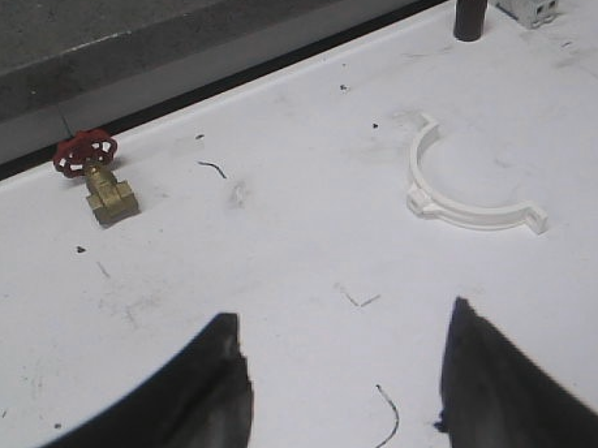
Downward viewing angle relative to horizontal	50°
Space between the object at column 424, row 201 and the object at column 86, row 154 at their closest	213 millimeters
